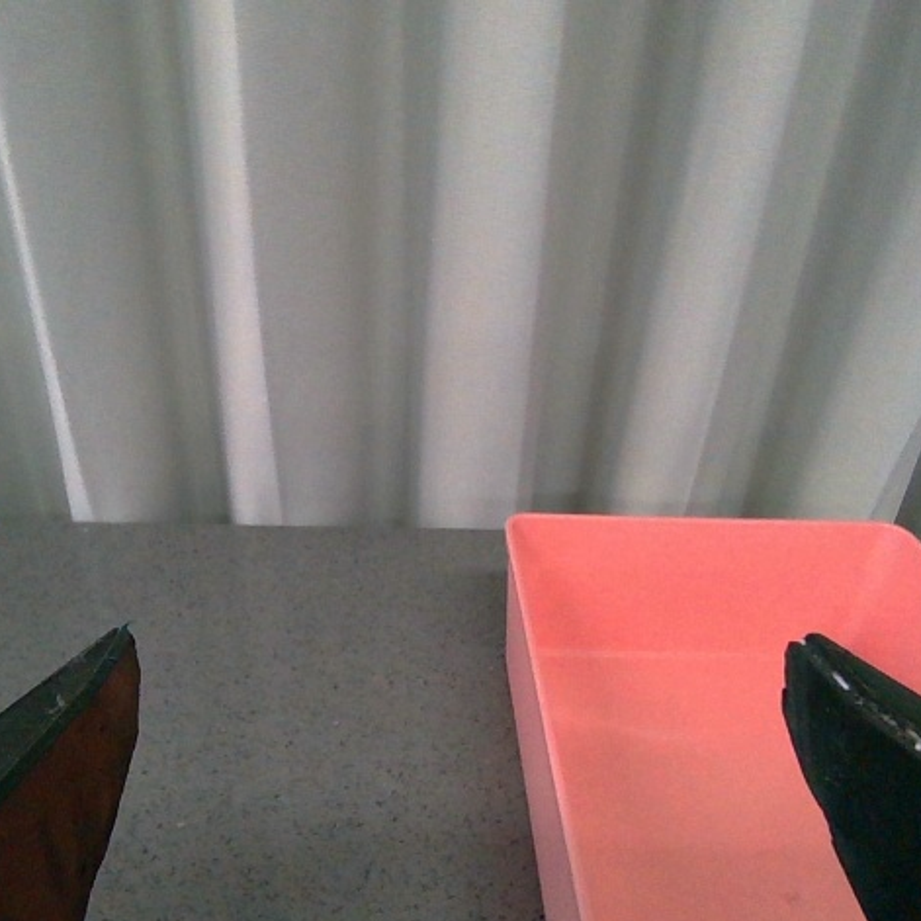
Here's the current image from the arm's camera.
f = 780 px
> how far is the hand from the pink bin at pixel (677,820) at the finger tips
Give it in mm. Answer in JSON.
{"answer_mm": 374}
